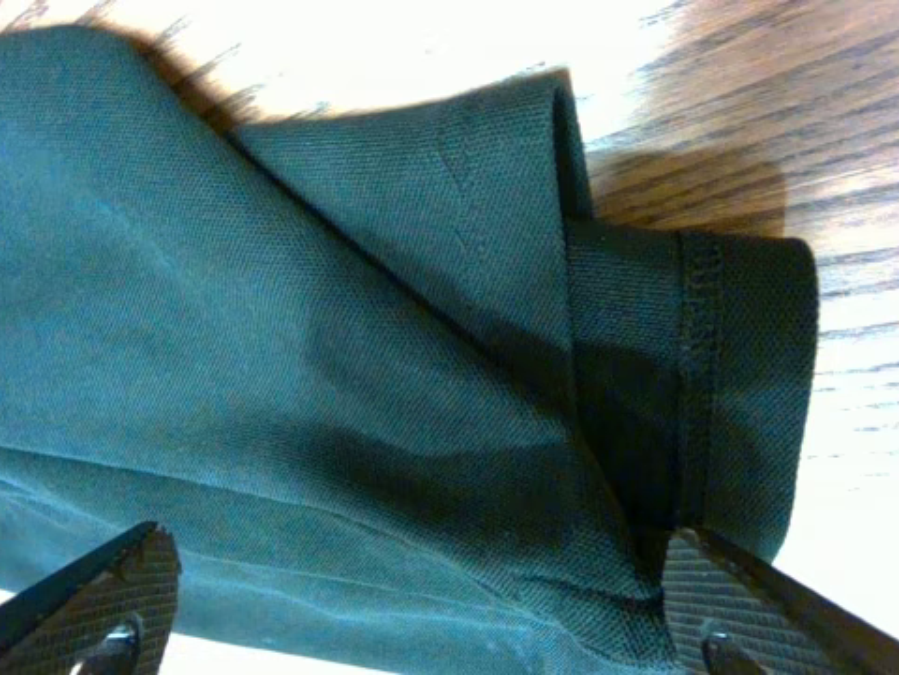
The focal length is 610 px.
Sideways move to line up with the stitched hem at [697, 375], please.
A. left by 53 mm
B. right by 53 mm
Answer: B
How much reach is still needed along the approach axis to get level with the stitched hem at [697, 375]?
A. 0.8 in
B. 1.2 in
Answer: B
